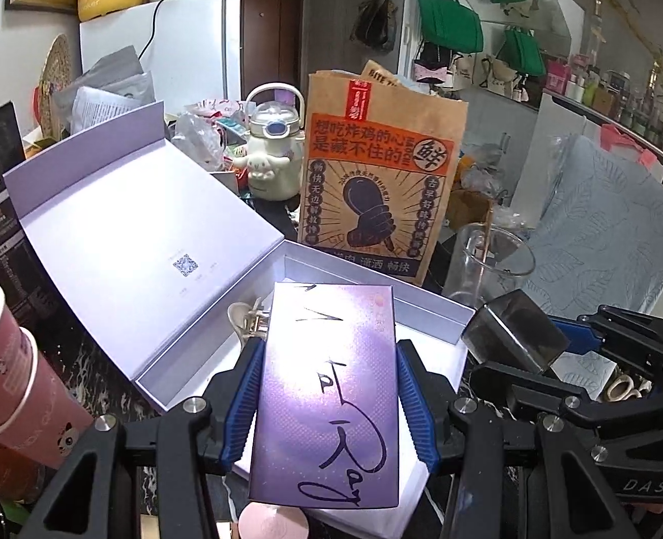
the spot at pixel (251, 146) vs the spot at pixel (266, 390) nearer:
the spot at pixel (266, 390)
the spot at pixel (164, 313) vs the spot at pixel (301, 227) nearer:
the spot at pixel (164, 313)
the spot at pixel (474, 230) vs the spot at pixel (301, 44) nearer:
the spot at pixel (474, 230)
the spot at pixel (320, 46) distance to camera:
2691 millimeters
